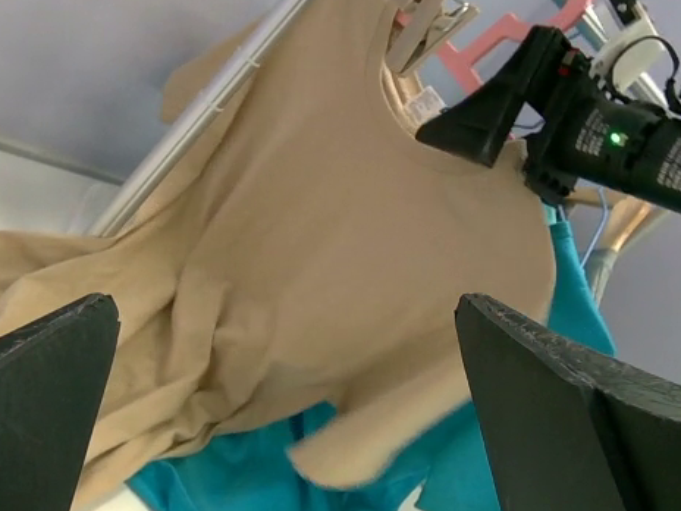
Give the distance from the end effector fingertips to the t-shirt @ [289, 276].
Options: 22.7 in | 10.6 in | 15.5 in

15.5 in

